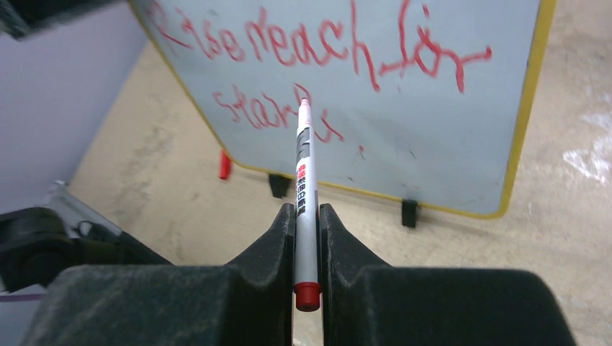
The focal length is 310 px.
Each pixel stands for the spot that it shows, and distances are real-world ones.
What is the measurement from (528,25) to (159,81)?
59.6cm

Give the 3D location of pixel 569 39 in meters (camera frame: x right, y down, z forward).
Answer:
(0.240, -0.129, 0.289)

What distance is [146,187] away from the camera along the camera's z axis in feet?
1.623

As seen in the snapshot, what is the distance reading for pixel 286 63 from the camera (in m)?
0.227

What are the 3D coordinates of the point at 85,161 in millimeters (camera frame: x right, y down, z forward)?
(-443, -32, 606)

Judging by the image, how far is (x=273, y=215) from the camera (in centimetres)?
37.0

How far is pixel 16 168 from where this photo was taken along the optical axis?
560 mm

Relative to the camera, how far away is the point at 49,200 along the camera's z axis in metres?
0.610

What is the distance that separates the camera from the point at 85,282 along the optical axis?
0.033 meters

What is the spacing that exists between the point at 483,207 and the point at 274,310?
22.6 centimetres

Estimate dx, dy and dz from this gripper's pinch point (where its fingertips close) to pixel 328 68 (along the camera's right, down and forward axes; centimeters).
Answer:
(1.3, -10.0, 6.5)

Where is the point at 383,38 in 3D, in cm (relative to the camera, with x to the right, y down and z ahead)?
(4.1, -7.9, 17.8)

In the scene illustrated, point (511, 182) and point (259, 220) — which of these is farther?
point (259, 220)

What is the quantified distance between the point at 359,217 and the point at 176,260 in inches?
10.14

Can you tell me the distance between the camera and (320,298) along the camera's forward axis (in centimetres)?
10.6

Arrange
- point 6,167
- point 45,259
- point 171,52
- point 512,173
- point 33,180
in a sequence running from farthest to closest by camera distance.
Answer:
point 33,180 > point 6,167 > point 45,259 > point 171,52 > point 512,173

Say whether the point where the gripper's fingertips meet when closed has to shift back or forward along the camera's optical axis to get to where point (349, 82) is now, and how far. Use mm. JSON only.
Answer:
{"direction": "forward", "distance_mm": 65}

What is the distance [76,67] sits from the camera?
587mm

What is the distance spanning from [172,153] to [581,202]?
50.2 centimetres

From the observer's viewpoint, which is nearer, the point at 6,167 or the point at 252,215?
the point at 252,215

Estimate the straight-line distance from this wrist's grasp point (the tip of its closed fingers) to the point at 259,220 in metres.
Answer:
0.238

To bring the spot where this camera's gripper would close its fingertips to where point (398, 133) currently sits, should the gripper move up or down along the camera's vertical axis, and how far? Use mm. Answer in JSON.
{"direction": "up", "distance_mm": 58}

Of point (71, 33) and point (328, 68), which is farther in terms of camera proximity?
point (71, 33)

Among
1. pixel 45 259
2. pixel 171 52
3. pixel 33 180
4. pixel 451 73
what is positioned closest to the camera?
pixel 451 73

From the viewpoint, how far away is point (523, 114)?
0.561 feet

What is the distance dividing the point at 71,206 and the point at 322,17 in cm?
61.2

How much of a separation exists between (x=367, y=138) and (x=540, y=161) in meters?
0.155
